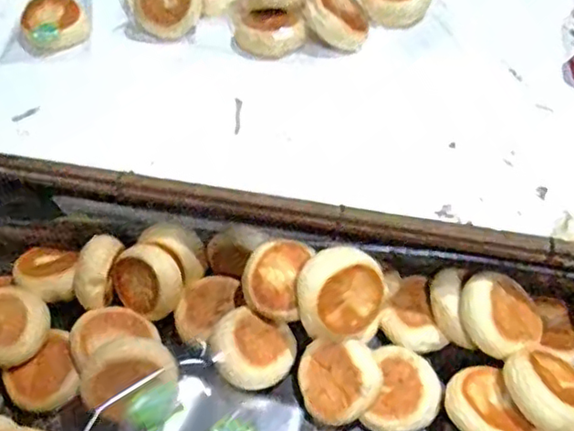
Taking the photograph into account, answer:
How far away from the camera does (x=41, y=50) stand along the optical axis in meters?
0.920

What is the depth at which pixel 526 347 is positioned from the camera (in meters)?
0.647

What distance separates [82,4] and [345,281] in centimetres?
62.9

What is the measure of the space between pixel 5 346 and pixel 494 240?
0.558m

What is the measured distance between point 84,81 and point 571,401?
74.2cm

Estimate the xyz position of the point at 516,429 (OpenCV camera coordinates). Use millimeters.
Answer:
(230, 215, 614)

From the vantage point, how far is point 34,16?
0.928 metres

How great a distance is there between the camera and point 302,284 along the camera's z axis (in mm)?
670

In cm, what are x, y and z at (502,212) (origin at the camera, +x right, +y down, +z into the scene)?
(23.8, -0.3, 67.8)

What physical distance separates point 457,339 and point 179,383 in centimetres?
32.4

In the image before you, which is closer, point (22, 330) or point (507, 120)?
point (22, 330)

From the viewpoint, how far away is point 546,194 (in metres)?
0.696

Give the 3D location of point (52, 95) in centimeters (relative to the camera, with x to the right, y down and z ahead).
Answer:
(-32.9, -16.8, 86.4)

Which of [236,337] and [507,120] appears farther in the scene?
[507,120]

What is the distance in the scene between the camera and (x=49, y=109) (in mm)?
848

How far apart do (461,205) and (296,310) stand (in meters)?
0.220

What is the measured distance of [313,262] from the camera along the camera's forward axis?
2.218 feet

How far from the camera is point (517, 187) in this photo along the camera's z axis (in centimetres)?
70.3

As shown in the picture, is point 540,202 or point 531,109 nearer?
point 540,202

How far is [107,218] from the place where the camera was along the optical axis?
0.914 metres

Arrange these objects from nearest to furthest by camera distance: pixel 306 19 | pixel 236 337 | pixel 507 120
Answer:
pixel 236 337 < pixel 507 120 < pixel 306 19

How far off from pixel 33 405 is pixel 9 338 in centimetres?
8.7

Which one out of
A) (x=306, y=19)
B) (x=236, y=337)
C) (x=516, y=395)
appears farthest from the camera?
(x=306, y=19)
